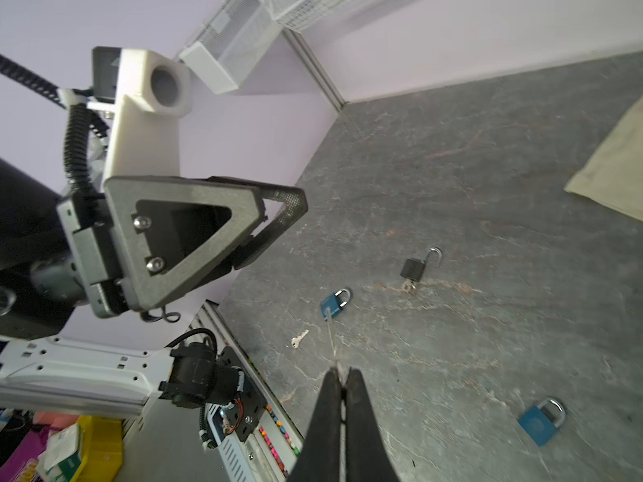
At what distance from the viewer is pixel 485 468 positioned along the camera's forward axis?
0.275 m

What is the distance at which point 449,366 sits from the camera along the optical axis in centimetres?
33.7

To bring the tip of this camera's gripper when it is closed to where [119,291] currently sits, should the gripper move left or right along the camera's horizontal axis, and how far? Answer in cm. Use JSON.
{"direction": "left", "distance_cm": 11.3}

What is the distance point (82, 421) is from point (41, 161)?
0.580 meters

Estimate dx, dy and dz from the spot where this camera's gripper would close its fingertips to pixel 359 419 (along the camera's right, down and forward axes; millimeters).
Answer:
(4, -4, -25)

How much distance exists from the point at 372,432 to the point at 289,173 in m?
0.833

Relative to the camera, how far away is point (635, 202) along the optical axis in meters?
0.280

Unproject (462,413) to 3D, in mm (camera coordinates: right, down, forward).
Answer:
(164, 187, 307)

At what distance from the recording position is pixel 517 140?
0.416m

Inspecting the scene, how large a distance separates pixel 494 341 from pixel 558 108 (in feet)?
1.185

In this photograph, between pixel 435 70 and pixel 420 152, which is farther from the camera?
pixel 435 70

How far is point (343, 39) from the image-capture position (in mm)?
705

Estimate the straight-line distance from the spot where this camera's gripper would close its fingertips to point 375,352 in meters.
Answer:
0.343

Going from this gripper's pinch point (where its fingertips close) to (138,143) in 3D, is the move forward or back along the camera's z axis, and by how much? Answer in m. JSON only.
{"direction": "forward", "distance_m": 0.073}

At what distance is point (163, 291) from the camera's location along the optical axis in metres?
0.145

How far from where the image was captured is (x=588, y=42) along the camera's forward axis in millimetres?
403

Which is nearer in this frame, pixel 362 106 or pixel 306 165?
pixel 362 106

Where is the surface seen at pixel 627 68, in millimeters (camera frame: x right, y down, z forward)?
(448, -236, 355)

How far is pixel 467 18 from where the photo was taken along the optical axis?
490 mm

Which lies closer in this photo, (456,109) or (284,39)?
(456,109)

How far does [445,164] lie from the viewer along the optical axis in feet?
1.609

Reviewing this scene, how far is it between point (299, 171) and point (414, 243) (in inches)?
20.75

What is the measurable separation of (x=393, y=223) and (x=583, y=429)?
34.5cm

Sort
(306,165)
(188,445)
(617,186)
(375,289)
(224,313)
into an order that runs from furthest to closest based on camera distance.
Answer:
(306,165), (224,313), (188,445), (375,289), (617,186)

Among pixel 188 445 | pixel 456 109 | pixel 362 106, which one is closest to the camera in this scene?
pixel 456 109

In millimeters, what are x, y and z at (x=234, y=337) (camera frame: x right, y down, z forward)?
(-201, 211, 662)

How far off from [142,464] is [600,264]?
2.977ft
